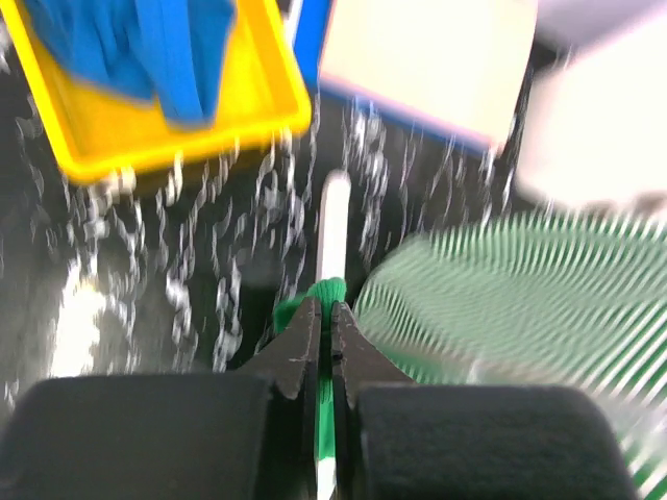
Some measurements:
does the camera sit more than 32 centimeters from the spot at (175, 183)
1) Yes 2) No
1
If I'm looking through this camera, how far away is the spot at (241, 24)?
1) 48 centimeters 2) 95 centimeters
1
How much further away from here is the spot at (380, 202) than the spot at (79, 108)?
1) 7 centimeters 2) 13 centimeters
2
